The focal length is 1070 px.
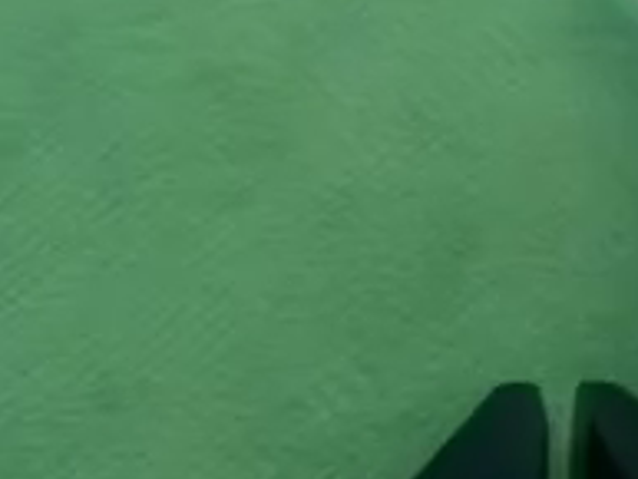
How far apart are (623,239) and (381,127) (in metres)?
0.031

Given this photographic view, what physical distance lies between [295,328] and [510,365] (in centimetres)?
2.4

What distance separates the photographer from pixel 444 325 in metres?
0.118

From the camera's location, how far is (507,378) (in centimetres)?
11.6

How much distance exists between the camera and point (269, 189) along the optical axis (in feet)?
0.402

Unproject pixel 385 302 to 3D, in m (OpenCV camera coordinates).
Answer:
(0.008, 0.007, 0.119)

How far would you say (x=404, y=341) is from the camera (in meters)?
0.118

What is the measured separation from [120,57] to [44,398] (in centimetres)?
3.9

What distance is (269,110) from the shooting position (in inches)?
4.91

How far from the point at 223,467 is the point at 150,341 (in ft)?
0.051

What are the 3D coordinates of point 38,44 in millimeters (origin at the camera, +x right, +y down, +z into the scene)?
(-31, -22, 127)

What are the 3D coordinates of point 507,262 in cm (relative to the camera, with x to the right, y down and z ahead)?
(2.1, 0.3, 11.9)

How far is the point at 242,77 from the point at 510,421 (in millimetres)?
55

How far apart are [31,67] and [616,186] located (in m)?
0.068

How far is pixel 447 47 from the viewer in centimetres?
12.6

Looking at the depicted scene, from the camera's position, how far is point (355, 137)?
124 millimetres

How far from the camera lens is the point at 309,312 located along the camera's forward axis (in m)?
0.119

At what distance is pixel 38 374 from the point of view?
118mm
